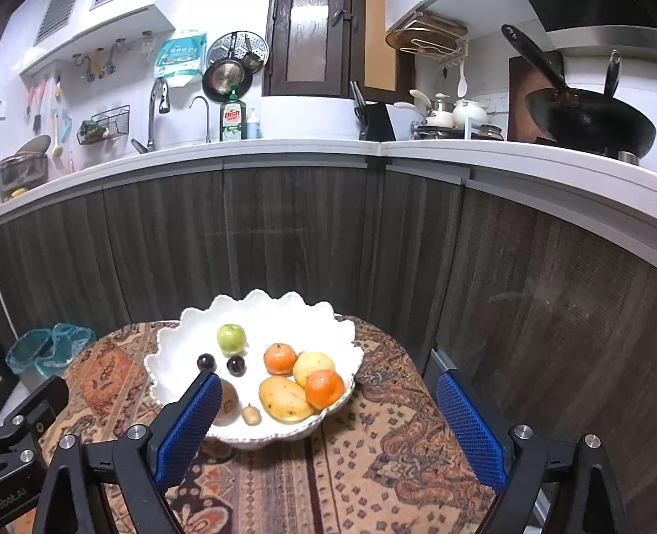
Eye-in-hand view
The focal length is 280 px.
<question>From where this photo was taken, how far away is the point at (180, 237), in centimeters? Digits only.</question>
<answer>74.0</answer>
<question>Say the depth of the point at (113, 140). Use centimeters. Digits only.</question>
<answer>99.9</answer>
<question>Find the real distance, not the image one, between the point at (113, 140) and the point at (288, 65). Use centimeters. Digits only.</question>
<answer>93.1</answer>
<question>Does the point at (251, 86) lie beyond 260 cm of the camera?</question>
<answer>No.</answer>
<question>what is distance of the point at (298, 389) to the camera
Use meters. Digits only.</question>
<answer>0.304</answer>
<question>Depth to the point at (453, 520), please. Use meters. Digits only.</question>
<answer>0.170</answer>
